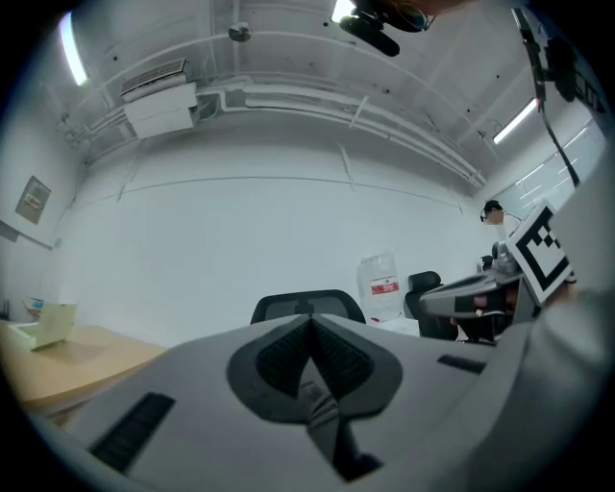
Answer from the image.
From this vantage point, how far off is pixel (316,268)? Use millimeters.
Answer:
996 millimeters
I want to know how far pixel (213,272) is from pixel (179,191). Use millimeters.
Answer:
811 millimeters
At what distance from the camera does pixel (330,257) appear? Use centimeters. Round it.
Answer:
104 centimeters
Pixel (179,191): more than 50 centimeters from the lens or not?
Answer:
yep
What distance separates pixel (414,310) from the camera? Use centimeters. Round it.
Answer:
94 centimeters
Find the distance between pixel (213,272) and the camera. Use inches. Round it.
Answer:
33 inches
